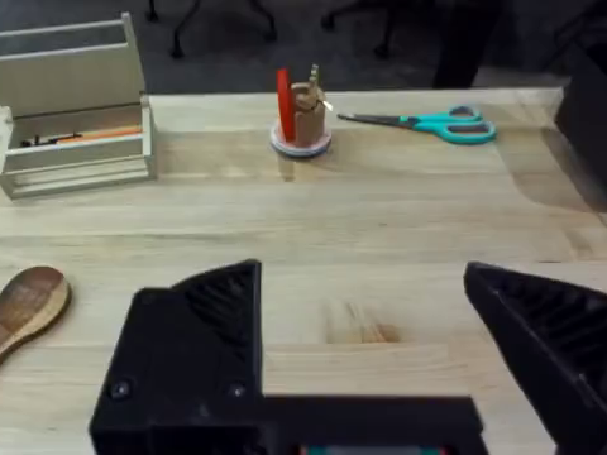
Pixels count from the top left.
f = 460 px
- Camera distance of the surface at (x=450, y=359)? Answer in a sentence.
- From the lens, the surface at (x=450, y=359) is about 0.445 m away.
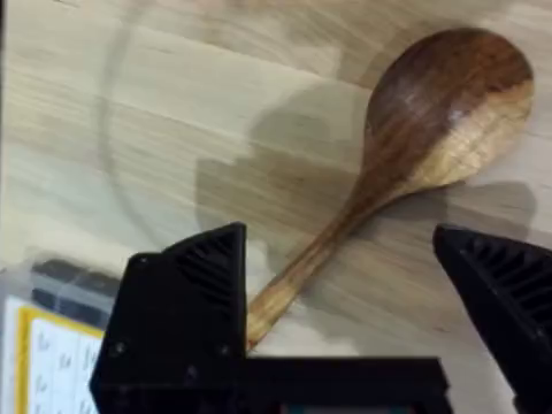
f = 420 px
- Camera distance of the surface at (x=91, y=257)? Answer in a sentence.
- From the lens, the surface at (x=91, y=257) is about 0.284 m away.
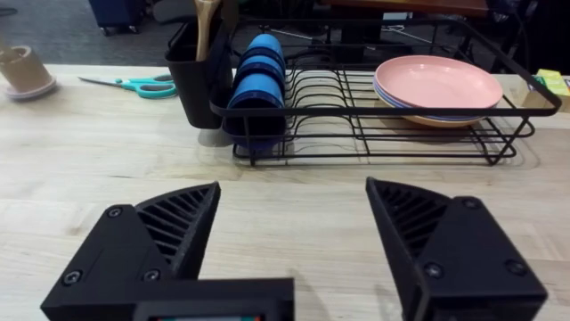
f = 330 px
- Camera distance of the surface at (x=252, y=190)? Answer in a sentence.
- From the lens, the surface at (x=252, y=190) is about 0.393 m away.
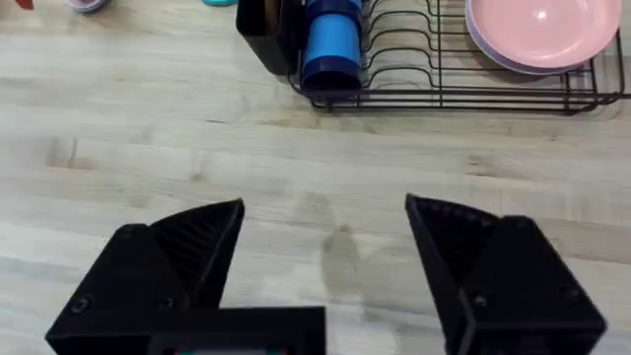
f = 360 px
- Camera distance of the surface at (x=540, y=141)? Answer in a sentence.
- From the lens, the surface at (x=540, y=141) is about 0.467 m away.
